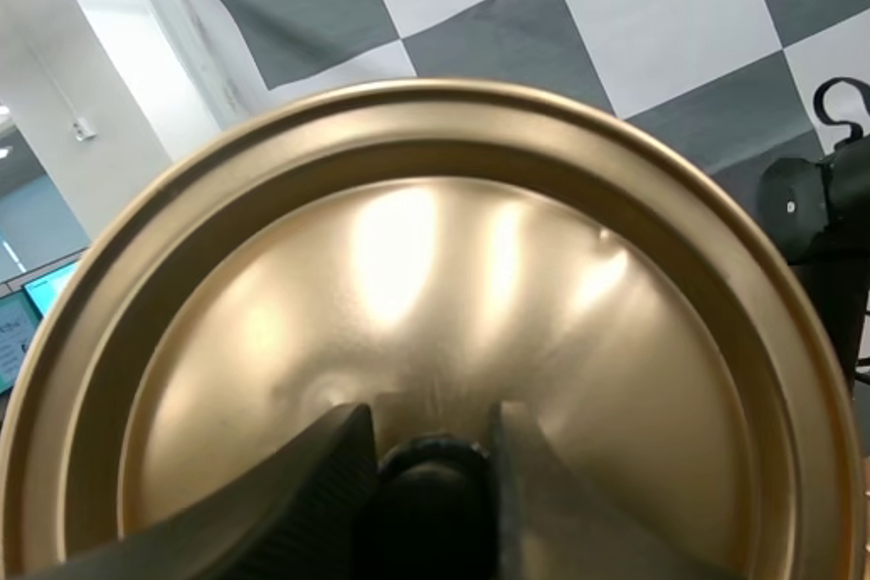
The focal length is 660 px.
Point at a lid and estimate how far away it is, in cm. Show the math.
Location: (421, 249)
Edge pixels: (56, 308), (844, 394)
Apparent size = √((844 - 56)² + (394 - 308)²) = 793 px
Actual size ≈ 16.6 cm
Distance = focal length · actual size / apparent size = 660 · 16.6 / 793 = 13.8 cm
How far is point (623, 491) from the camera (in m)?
0.140
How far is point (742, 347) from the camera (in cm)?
14.2
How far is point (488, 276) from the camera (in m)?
0.148
